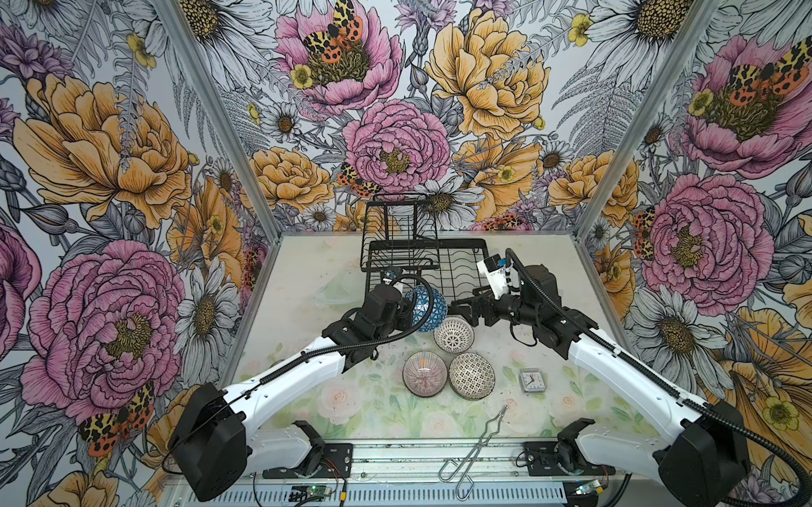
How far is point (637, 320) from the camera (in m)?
0.977
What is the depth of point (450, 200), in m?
1.163
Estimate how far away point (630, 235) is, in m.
1.004
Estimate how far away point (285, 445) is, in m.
0.574
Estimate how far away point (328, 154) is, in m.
1.019
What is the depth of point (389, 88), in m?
0.882
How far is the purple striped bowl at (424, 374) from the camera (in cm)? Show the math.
Physical size: about 11.6 cm
Edges: (404, 364), (445, 384)
Size in the image = sqrt((445 - 404)^2 + (384 - 364)^2) = 46 px
Focal length: about 320 px
Distance from the camera = focal length * physical size / size in the image = 320 * 11.6 / 46 = 80.7 cm
